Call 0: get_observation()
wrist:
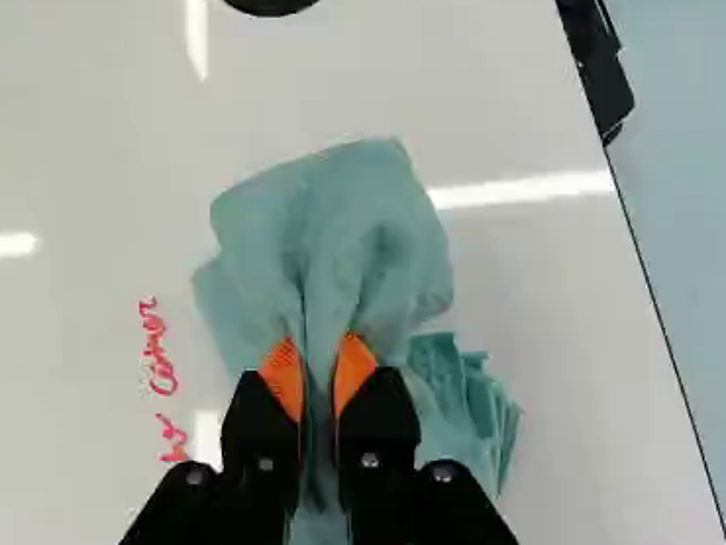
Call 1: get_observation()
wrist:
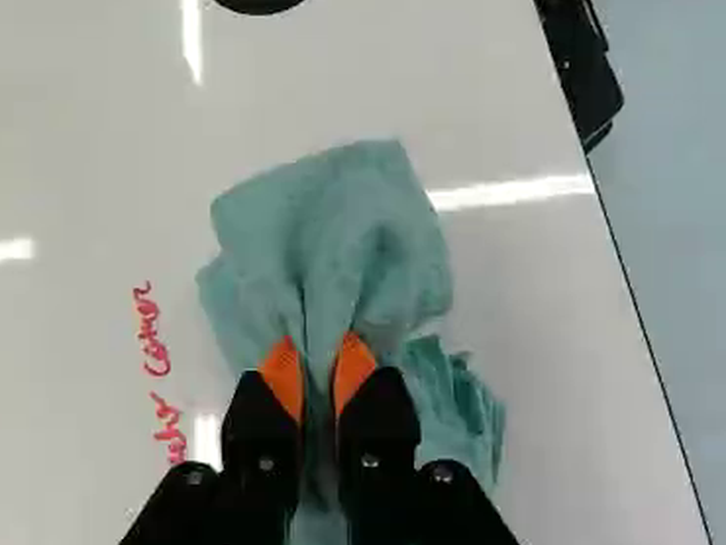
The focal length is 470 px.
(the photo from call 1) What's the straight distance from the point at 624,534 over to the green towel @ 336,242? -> 23.2cm
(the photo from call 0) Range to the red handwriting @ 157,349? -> 25.2cm
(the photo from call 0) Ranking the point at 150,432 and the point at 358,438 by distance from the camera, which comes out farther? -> the point at 150,432
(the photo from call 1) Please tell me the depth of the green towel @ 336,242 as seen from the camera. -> 15.2cm
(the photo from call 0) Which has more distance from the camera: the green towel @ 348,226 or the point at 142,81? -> the point at 142,81
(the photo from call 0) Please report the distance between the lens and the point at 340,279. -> 14.7cm
